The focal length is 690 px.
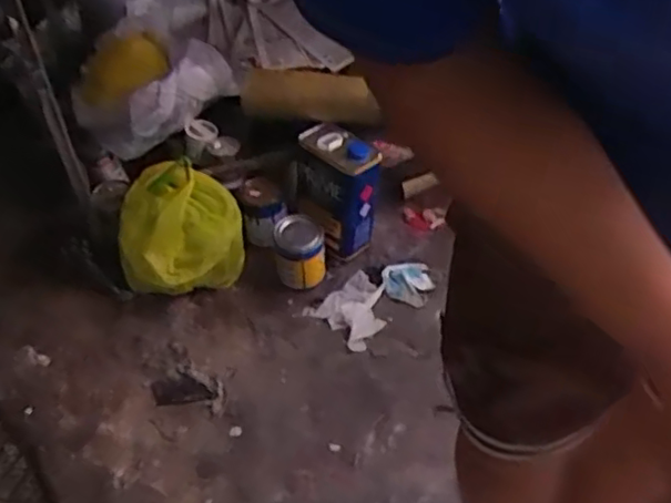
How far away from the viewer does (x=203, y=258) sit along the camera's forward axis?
1.416 meters

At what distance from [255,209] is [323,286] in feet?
0.720

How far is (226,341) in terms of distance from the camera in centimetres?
136.5

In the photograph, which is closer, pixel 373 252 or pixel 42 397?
pixel 42 397

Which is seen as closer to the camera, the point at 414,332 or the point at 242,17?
the point at 414,332

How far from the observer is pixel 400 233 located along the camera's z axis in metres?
1.595

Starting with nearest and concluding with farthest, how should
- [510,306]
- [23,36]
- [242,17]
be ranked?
[510,306] < [23,36] < [242,17]

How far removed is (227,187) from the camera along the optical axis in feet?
4.849

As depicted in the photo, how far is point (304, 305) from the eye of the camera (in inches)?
56.89

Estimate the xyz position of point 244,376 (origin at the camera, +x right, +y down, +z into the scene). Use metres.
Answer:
(-0.172, 0.236, 1.308)

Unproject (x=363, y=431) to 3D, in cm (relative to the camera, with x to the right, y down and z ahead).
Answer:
(4.9, 32.3, 125.0)

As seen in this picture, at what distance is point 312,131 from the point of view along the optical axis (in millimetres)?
1468

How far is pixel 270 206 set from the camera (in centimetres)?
150.1

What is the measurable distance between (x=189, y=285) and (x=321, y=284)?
0.277 m

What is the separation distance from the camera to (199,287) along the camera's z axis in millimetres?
1449

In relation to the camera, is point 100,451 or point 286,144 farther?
point 286,144

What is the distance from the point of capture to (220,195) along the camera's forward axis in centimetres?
144.4

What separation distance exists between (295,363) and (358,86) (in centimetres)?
62.1

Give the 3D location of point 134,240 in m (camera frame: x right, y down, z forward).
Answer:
(-0.410, -0.022, 1.400)

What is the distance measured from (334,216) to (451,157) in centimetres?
103.2

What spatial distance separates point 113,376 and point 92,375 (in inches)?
1.64

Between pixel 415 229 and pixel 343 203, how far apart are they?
0.740ft

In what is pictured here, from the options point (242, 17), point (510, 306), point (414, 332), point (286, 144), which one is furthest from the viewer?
point (242, 17)
